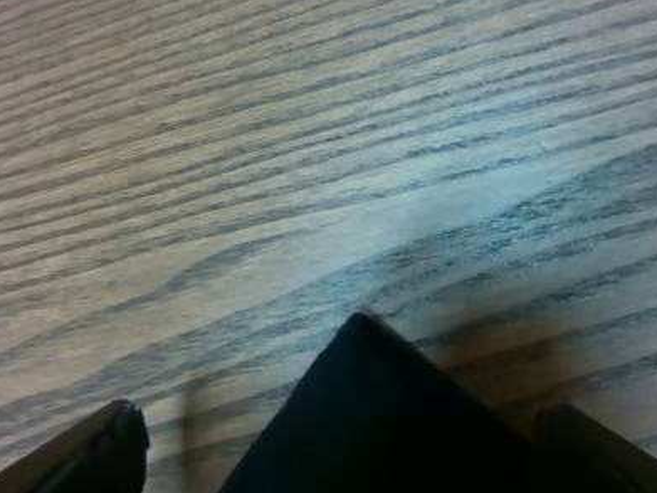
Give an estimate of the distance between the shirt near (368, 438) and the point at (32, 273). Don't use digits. nine centimetres
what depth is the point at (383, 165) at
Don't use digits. eleven centimetres
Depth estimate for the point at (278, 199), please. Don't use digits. twelve centimetres
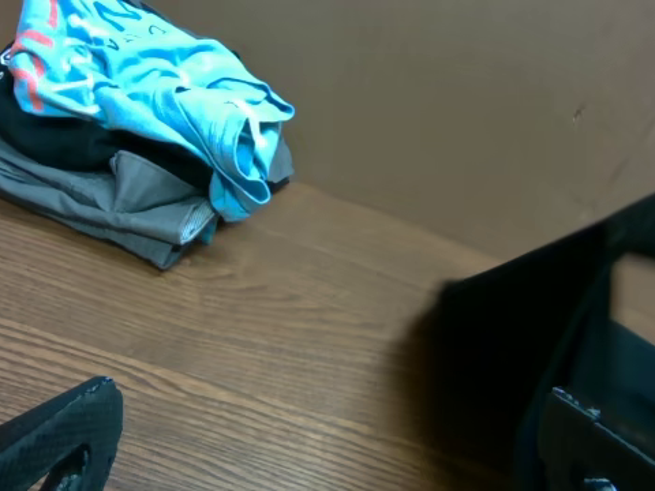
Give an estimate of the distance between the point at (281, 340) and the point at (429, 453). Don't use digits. thirteen centimetres
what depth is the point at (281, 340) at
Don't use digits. thirty-four centimetres
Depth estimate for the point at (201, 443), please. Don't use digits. twenty-five centimetres
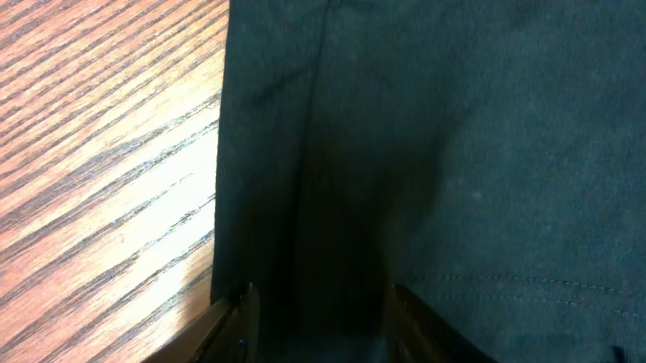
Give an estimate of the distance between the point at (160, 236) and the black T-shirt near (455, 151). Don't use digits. nine centimetres
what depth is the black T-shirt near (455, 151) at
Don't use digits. ten centimetres
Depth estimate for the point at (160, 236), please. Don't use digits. ten centimetres
